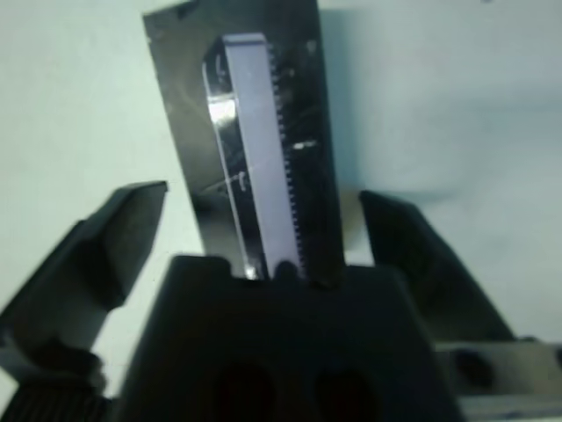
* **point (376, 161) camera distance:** 108 mm
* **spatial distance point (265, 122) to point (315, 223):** 40 mm
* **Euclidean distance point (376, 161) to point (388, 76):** 32 mm
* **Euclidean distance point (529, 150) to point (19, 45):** 234 mm
